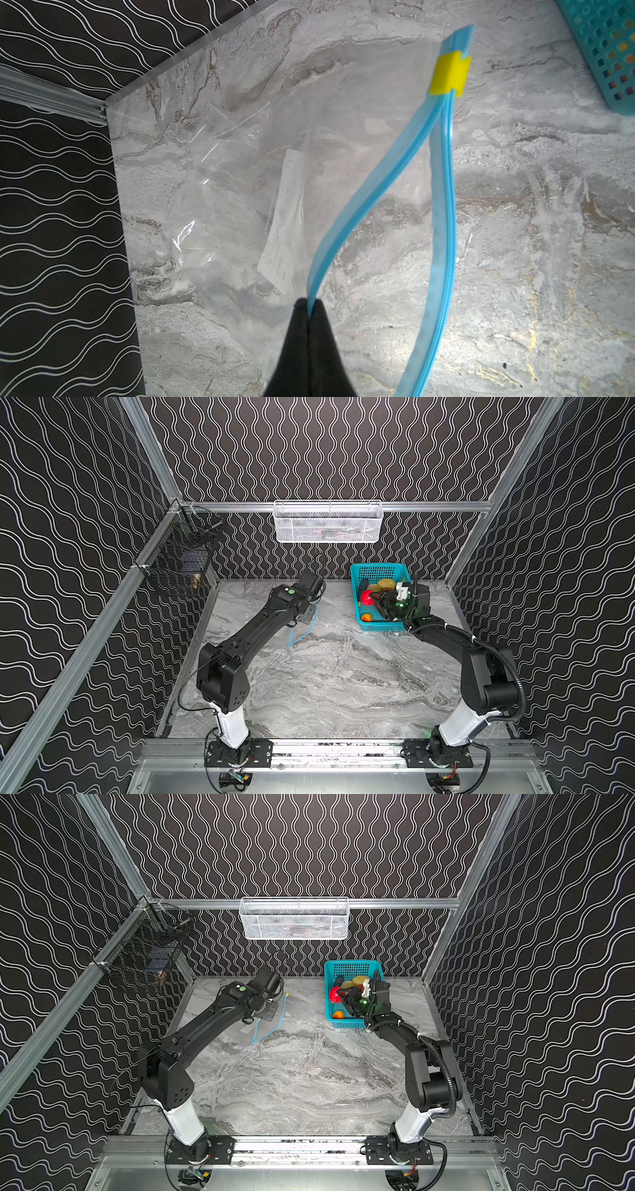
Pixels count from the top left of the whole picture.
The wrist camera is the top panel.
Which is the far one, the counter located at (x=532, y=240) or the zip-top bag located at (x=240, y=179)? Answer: My answer is the zip-top bag.
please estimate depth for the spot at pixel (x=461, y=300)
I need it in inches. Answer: Roughly 9.4 inches from the viewpoint.
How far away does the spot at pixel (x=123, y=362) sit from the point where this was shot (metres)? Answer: 0.404 metres, roughly.
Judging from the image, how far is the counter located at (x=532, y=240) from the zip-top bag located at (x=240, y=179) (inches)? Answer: Looks like 13.8 inches.
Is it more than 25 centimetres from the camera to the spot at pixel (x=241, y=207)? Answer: yes
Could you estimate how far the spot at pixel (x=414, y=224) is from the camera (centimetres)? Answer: The depth is 25.7 centimetres.
